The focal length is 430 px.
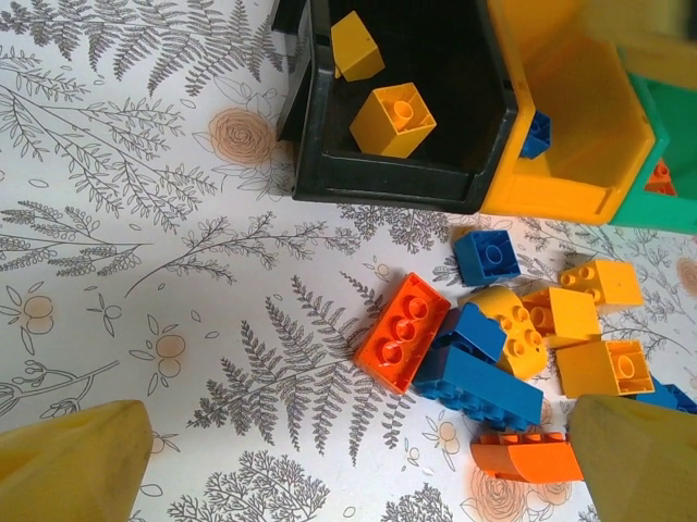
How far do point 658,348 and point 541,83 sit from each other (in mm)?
238

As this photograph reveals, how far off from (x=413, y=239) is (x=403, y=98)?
8.8 centimetres

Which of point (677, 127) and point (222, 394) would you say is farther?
point (677, 127)

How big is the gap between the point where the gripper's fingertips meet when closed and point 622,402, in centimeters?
5.4

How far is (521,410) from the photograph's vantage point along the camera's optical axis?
22.5 centimetres

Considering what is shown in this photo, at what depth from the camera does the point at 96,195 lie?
21.0 cm

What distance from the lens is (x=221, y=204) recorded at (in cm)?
23.4

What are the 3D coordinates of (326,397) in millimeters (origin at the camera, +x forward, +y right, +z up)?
(220, -14, -71)

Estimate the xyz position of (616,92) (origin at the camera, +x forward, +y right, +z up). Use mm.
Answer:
(302, 190, 122)

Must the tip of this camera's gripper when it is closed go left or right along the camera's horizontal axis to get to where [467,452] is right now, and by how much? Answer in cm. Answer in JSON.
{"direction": "right", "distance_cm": 6.4}

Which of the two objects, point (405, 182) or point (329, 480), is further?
point (405, 182)

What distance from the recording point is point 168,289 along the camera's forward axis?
0.683ft

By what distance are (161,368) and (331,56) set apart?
0.541 feet

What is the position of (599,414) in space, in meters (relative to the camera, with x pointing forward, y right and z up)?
(0.084, 0.049, -0.031)

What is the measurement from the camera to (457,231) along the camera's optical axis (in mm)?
294

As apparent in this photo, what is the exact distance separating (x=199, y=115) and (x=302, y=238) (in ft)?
0.310

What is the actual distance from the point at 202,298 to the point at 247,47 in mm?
174

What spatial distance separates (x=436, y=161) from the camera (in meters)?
0.293

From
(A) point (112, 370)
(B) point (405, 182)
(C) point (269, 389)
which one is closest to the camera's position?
(A) point (112, 370)

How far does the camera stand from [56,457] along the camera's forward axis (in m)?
0.067

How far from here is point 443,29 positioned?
11.50 inches

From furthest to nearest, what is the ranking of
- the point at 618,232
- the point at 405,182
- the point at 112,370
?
the point at 618,232 > the point at 405,182 > the point at 112,370

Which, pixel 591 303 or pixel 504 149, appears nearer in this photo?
pixel 504 149

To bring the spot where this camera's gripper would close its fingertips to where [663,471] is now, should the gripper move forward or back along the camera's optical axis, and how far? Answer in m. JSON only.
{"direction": "back", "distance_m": 0.026}

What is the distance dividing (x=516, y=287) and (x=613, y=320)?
94 mm

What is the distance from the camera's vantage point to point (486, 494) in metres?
0.235

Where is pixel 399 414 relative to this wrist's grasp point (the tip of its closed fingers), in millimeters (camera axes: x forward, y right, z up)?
(138, 24, -50)
